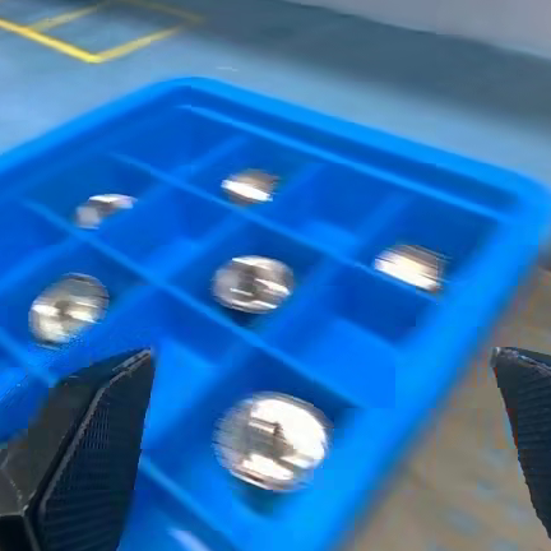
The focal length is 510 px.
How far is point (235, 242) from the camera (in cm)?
27.3
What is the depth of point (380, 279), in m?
0.240
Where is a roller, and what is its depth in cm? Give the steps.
Position in the image: (273, 439)
Edges: (248, 484), (292, 397)
Apparent size = sqrt((292 - 248)**2 + (484 - 397)**2) = 97 px
Real size ~ 3.9 cm
Depth = focal length * real size / apparent size = 510 * 3.9 / 97 = 20.5 cm
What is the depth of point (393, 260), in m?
0.267
